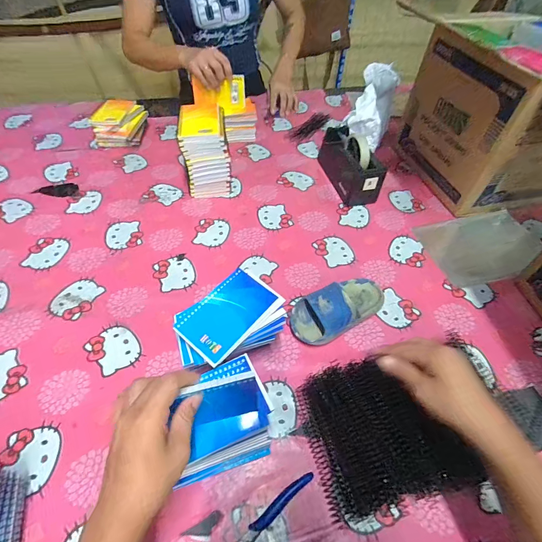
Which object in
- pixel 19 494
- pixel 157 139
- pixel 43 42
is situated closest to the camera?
pixel 19 494

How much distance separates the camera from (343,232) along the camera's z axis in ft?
2.304

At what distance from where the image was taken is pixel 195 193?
29.61 inches

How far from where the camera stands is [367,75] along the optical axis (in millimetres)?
865

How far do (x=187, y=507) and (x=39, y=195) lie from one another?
0.713m

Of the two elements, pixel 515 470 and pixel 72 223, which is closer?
pixel 515 470

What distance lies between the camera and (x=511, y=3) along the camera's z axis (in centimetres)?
156.5

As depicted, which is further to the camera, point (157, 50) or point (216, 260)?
point (157, 50)

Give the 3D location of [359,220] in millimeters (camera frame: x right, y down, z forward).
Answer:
(196, -113, 727)

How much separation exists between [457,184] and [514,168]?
0.134 m

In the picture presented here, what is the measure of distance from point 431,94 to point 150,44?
81.3 cm

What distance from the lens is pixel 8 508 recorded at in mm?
362

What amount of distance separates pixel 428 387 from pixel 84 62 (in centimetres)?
178.6

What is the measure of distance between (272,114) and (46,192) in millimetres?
651

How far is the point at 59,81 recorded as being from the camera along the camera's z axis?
57.27 inches

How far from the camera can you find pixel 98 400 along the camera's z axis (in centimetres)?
47.4

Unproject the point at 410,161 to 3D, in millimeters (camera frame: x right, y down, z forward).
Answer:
(363, -286, 845)

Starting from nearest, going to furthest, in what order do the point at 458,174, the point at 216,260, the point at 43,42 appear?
the point at 216,260
the point at 458,174
the point at 43,42

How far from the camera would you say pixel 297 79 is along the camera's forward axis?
1664mm

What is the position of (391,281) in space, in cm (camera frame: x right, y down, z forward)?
(22.9, 2.0, 62.5)

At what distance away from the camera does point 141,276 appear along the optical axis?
0.610 m

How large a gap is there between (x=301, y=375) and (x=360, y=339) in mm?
120
